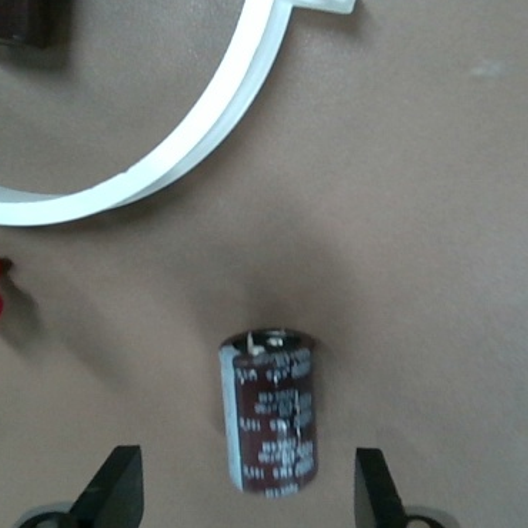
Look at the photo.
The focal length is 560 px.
Question: The dark brown cylindrical capacitor at (266,363): how long?
Options: 16.3 centimetres | 5.3 centimetres | 28.5 centimetres | 9.3 centimetres
Answer: 5.3 centimetres

Question: How wide does the dark brown cylindrical capacitor at (266,363) measure?
Options: 2.8 centimetres | 18.1 centimetres | 5.3 centimetres | 9.7 centimetres
Answer: 2.8 centimetres

